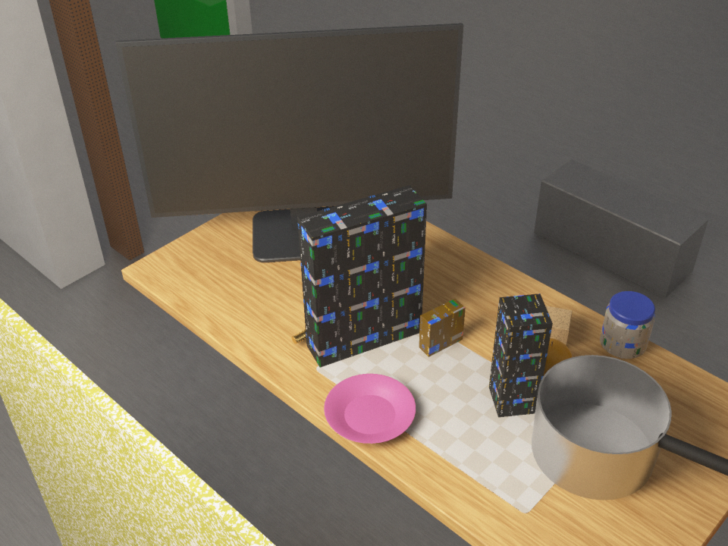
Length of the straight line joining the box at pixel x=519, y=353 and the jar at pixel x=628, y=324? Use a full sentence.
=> From the box at pixel x=519, y=353 to the jar at pixel x=628, y=324 it is 0.26 meters.
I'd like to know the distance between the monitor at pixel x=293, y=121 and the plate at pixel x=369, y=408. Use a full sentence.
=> As the crow flies, the monitor at pixel x=293, y=121 to the plate at pixel x=369, y=408 is 0.57 meters.
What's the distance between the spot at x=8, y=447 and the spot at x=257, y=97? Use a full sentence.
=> Measured in 3D, the distance from the spot at x=8, y=447 to the spot at x=257, y=97 is 1.48 meters.
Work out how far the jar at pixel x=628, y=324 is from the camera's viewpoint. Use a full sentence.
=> The jar at pixel x=628, y=324 appears at a camera distance of 1.53 meters.
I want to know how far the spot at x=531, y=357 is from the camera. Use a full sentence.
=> From the lens, the spot at x=531, y=357 is about 1.39 meters away.
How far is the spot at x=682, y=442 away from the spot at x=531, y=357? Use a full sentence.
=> The direct distance between the spot at x=682, y=442 and the spot at x=531, y=357 works out to 0.25 meters.
